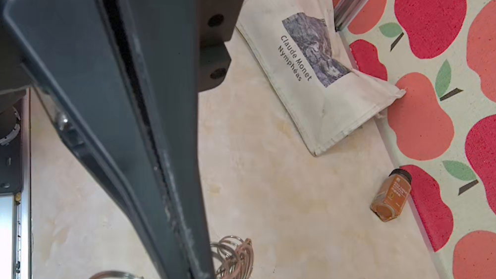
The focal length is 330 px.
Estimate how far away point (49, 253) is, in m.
0.447
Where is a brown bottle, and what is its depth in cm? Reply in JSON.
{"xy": [390, 199], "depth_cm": 64.5}
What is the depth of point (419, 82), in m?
0.729
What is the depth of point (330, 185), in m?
0.664
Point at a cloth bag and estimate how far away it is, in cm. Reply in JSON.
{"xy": [330, 96], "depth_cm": 65.7}
